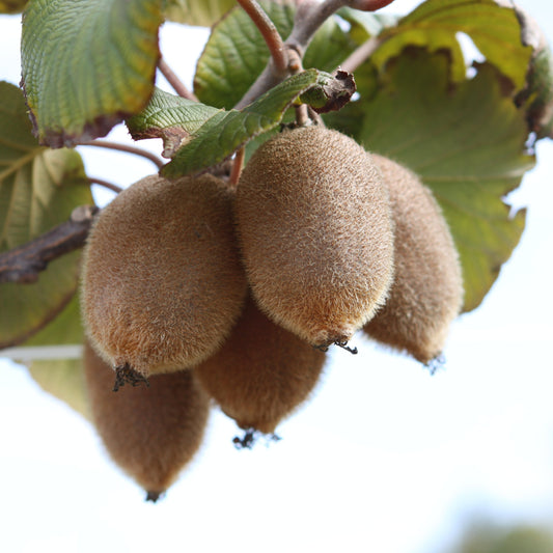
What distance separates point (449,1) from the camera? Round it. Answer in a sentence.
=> From the lens, point (449,1) is about 37 centimetres away.
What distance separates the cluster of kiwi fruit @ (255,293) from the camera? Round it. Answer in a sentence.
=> From the lens, the cluster of kiwi fruit @ (255,293) is about 28 centimetres away.
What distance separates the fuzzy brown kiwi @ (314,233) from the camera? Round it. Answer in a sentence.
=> From the lens, the fuzzy brown kiwi @ (314,233) is about 27 centimetres away.
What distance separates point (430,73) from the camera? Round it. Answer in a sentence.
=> From the lens, point (430,73) is about 41 centimetres away.
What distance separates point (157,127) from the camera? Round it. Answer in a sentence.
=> From the lens, point (157,127) is about 28 centimetres away.
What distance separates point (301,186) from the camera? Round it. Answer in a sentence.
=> From the lens, point (301,186) is about 28 centimetres away.
